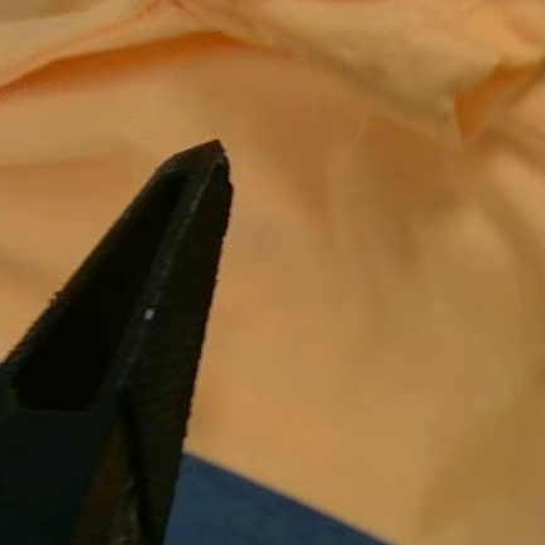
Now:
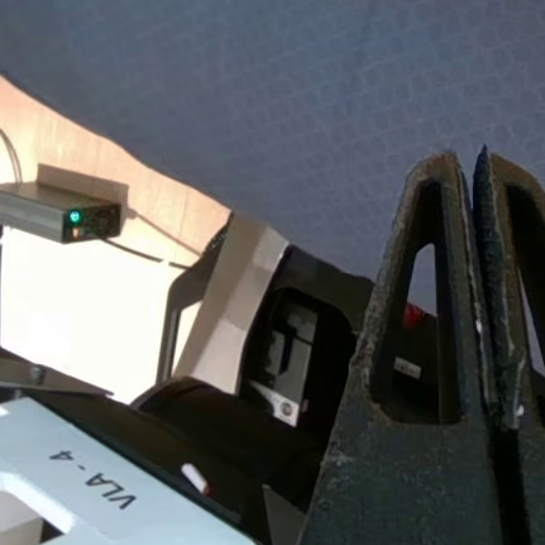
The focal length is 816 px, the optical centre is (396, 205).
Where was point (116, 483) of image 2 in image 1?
out of view
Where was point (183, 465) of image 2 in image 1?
out of view
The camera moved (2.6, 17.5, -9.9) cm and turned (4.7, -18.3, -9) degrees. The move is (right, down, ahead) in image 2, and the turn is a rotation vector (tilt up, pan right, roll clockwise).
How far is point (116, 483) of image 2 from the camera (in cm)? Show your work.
In image 1: out of view, so can't triangulate
Depth by eye ≈ 41.4 cm
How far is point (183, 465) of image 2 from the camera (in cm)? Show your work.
In image 1: out of view, so can't triangulate
Depth by eye ≈ 43.7 cm
